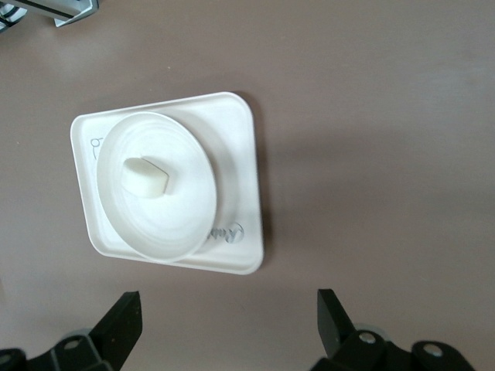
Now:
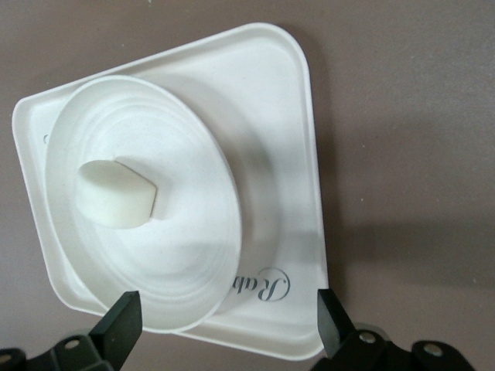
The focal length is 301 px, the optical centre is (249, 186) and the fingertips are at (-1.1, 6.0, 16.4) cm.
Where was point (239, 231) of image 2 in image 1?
[215, 202]
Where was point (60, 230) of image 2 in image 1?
[103, 201]
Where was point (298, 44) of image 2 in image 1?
[248, 104]
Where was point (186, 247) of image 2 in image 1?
[184, 212]
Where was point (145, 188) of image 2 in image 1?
[162, 176]
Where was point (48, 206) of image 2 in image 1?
[96, 185]
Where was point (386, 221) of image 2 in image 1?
[292, 196]
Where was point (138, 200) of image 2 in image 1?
[158, 182]
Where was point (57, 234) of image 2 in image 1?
[101, 203]
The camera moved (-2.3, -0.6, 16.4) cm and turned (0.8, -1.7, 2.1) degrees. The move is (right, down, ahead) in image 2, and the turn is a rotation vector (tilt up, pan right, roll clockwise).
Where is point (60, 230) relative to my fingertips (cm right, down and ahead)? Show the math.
Match in image 1: (103, 201)
Lens distortion: small
With the camera's turn undone = (103, 201) rotated by (-0.8, 1.7, -2.1) degrees = (114, 210)
Disparity in x = 114 - 60 = 54 px
Pixels from centre = 114 - 249 = -135 px
Depth = (focal length · move right - pixels from centre · move ahead) / disparity = (301 · (-2.3) - (-135) · 16.4) / 54 = (-692.3 - (-2214)) / 54 = 1521.7 / 54 = 28.2 cm
Right of the camera ≈ -18.0 cm
Down from the camera ≈ 4.2 cm
From the fingertips = (right, down, depth) - fingertips = (-18.0, 4.2, 28.2) - (-1.1, 6.0, 16.4) = (-16.9, -1.8, 11.8) cm
Is that point where the fingertips would close? no
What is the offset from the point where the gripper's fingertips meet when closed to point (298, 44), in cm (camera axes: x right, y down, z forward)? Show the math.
Match in image 1: (248, 104)
Lens distortion: small
With the camera's turn undone = (248, 104) rotated by (-0.8, 1.7, -2.1) degrees = (254, 108)
Disparity in y = 108 - 44 = 64 px
Pixels from centre = 108 - 186 = -78 px
Depth = (focal length · move down - pixels from centre · move ahead) / disparity = (301 · (-0.6) - (-78) · 16.4) / 64 = (-180.6 - (-1279.2)) / 64 = 1098.6 / 64 = 17.2 cm
Right of the camera = (x - centre x) · depth / focal length = (298 - 249) · 17.2 / 301 = 2.8 cm
Down from the camera = (y - centre y) · depth / focal length = (44 - 186) · 17.2 / 301 = -8.1 cm
From the fingertips = (right, down, depth) - fingertips = (2.8, -8.1, 17.2) - (-1.1, 6.0, 16.4) = (3.9, -14.1, 0.8) cm
Is that point where the fingertips would close? no
